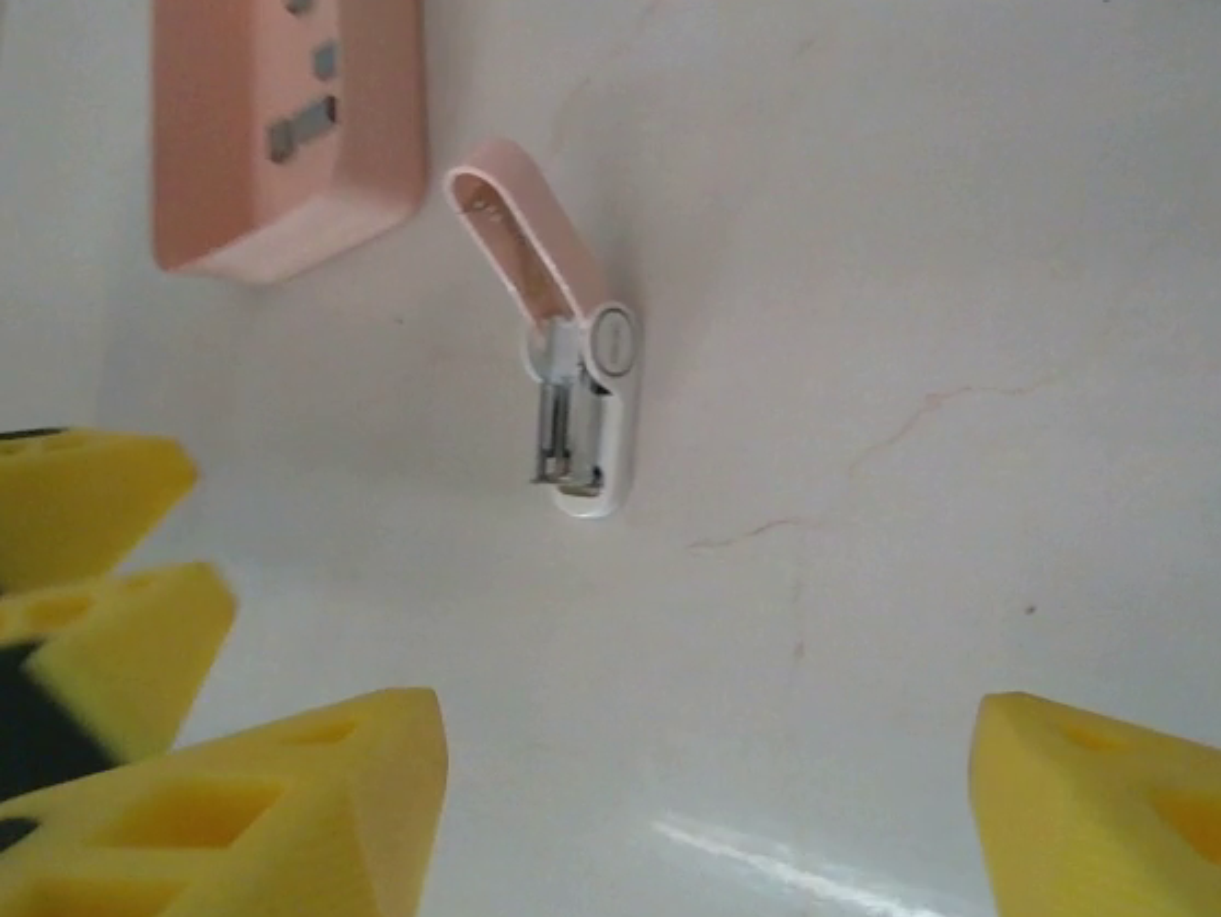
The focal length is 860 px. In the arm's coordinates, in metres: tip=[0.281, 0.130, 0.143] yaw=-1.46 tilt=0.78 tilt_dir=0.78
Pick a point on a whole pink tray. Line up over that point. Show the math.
Whole pink tray: at (285, 84)
Where the gripper would land: (993, 621)
Gap right in the image: about -0.307 m
Gap up in the image: about 0.220 m
Image right, in the arm's axes = (cos(yaw), sin(yaw)) = (cos(-1.46), sin(-1.46)) = (0.111, -0.994)
Image up, in the arm's axes = (-sin(yaw), cos(yaw)) = (0.994, 0.111)
Move = gap right * image right + gap up * image up = -0.307 * (0.111, -0.994) + 0.220 * (0.994, 0.111) = (0.185, 0.330) m
Goal = tip + move = (0.281, 0.130) + (0.185, 0.330) = (0.466, 0.460) m
Distance to move = sqrt(0.185^2 + 0.330^2) = 0.378 m
Lined up to begin with (within 0.02 m)? 0.378 >= 0.02, so no
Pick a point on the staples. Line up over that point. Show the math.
Staples: at (303, 123)
Where the gripper would land: (993, 621)
Gap right in the image: about -0.286 m
Gap up in the image: about 0.195 m
Image right, in the arm's axes = (cos(yaw), sin(yaw)) = (cos(-1.46), sin(-1.46)) = (0.111, -0.994)
Image up, in the arm's axes = (-sin(yaw), cos(yaw)) = (0.994, 0.111)
Move = gap right * image right + gap up * image up = -0.286 * (0.111, -0.994) + 0.195 * (0.994, 0.111) = (0.162, 0.306) m
Goal = tip + move = (0.281, 0.130) + (0.162, 0.306) = (0.443, 0.436) m
Distance to move = sqrt(0.162^2 + 0.306^2) = 0.346 m
Lined up to begin with (within 0.02 m)? 0.346 >= 0.02, so no
